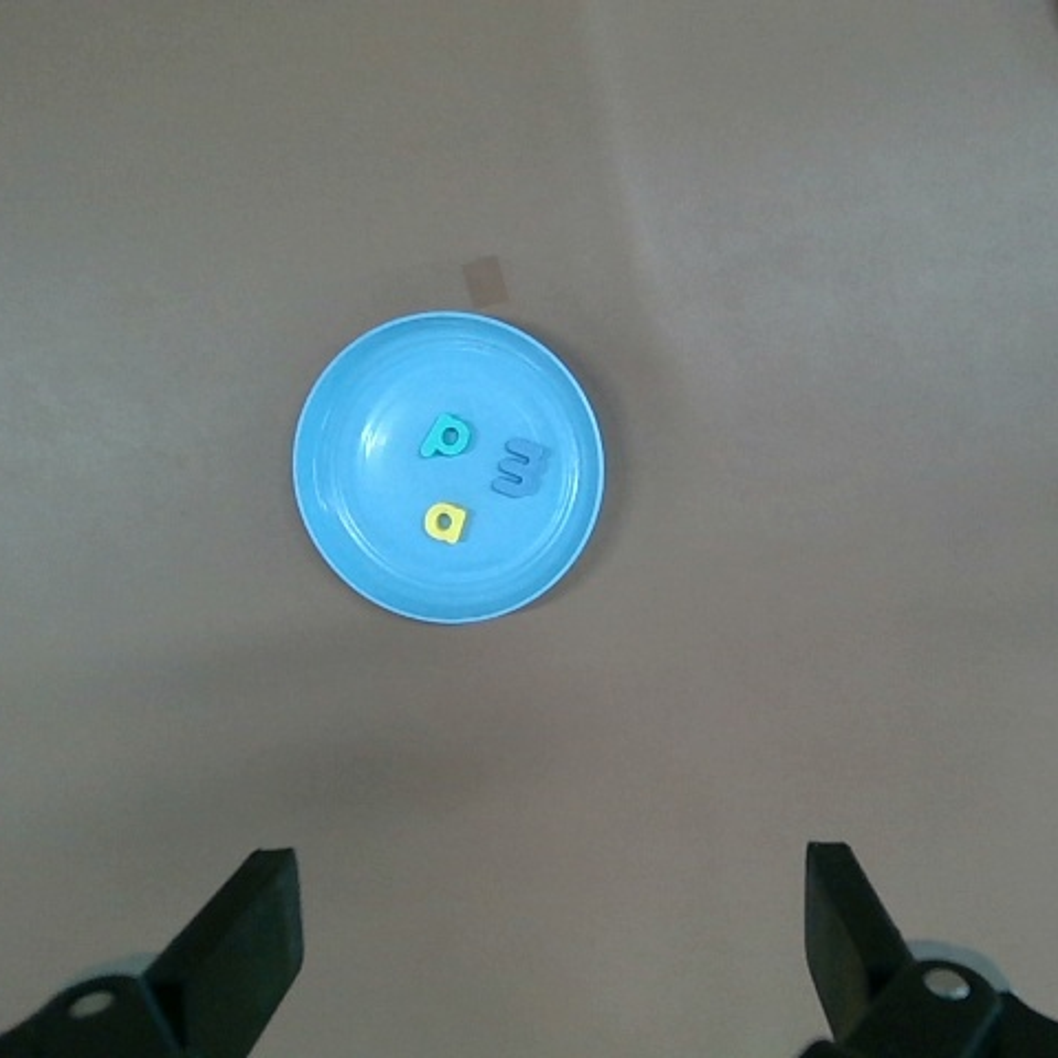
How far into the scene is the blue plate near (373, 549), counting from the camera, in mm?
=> Roughly 566 mm from the viewpoint.
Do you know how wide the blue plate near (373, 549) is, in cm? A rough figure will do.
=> 20 cm
